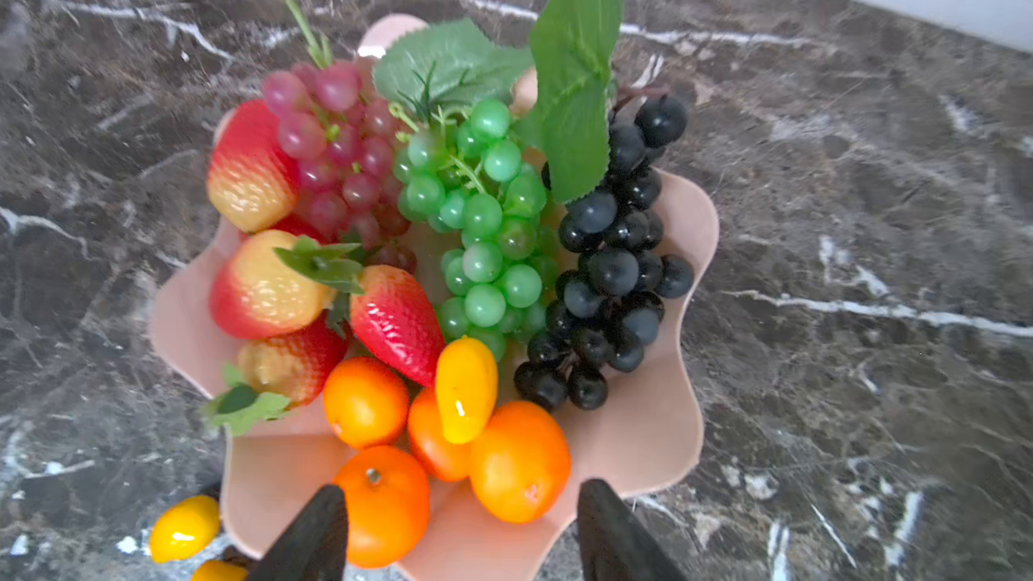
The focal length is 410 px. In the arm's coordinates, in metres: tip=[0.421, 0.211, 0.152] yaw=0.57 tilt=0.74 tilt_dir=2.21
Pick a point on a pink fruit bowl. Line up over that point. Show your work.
Pink fruit bowl: pixel (480, 566)
Spot straight below the gripper: (470, 455)
Error right in the image ≈ 0.003 m
Error up in the image ≈ -0.038 m
Image right, in the arm's axes = (cos(yaw), sin(yaw)) = (cos(0.57), sin(0.57)) = (0.842, 0.540)
Image up, in the arm's axes = (-sin(yaw), cos(yaw)) = (-0.540, 0.842)
Move = error right * image right + error up * image up = 0.003 * (0.842, 0.540) + (-0.038) * (-0.540, 0.842) = (0.023, -0.030) m
Target = tip + move = (0.421, 0.211) + (0.023, -0.030) = (0.444, 0.181) m
Distance to move = sqrt(0.023^2 + (-0.030)^2) = 0.038 m
Lined up before moving (within 0.02 m)? 0.038 >= 0.02, so no
